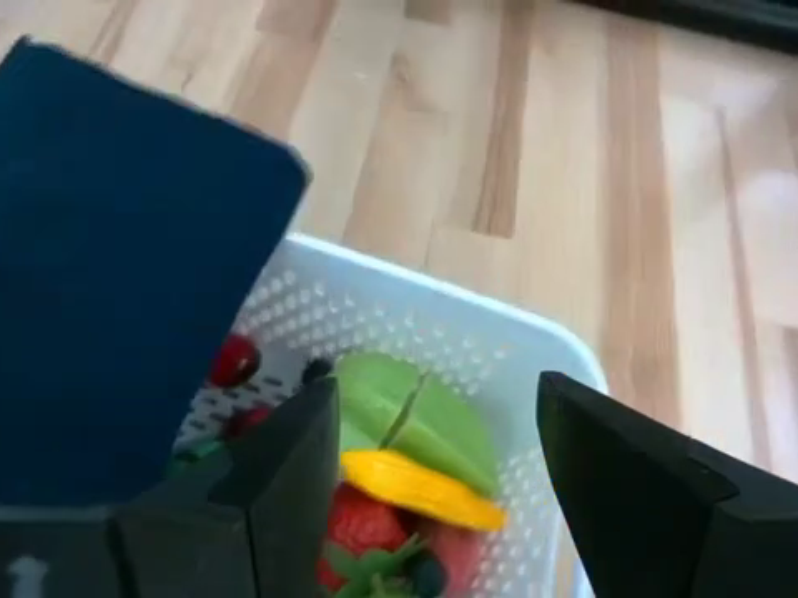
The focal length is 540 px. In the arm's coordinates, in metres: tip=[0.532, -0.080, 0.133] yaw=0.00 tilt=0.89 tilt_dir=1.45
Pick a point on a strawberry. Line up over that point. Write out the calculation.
Strawberry: at (358, 524)
Where the gripper would land: (383, 479)
Error right in the image ≈ -0.006 m
Error up in the image ≈ -0.012 m
Image right, in the arm's axes = (cos(yaw), sin(yaw)) = (cos(0.00), sin(0.00)) = (1.000, 0.000)
Image up, in the arm's axes = (-sin(yaw), cos(yaw)) = (0.000, 1.000)
Move = error right * image right + error up * image up = -0.006 * (1.000, 0.000) + (-0.012) * (0.000, 1.000) = (-0.006, -0.012) m
Goal = tip + move = (0.532, -0.080) + (-0.006, -0.012) = (0.526, -0.092) m
Distance to move = sqrt((-0.006)^2 + (-0.012)^2) = 0.013 m
Lined up before moving (within 0.02 m)? 0.013 < 0.02, so yes
